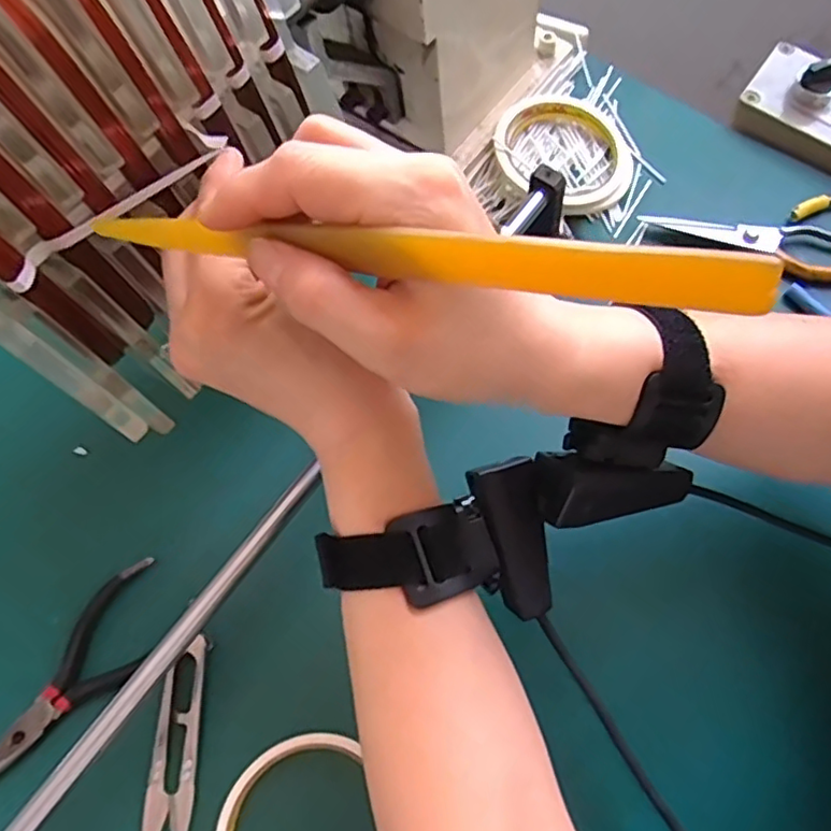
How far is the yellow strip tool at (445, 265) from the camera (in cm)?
18.5
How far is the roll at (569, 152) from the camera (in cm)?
44.6
